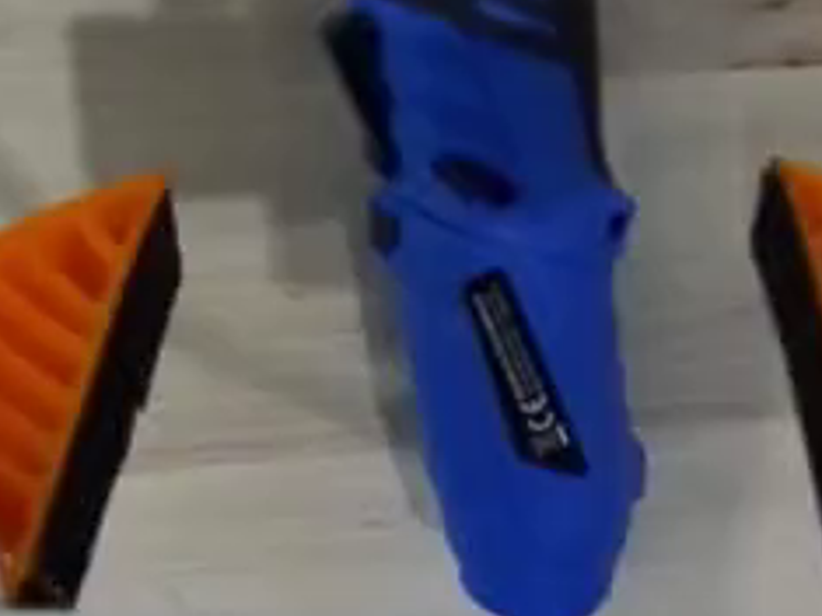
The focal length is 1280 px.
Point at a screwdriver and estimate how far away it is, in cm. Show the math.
Position in the image: (459, 36)
Opposite edges: (371, 218), (608, 171)
Apparent size = sqrt((608 - 371)^2 + (218 - 171)^2) = 242 px
True size ≈ 4.9 cm
Depth = focal length * true size / apparent size = 1280 * 4.9 / 242 = 25.9 cm
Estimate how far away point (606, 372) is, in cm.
27.1
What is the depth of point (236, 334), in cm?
29.7
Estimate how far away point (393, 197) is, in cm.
25.7
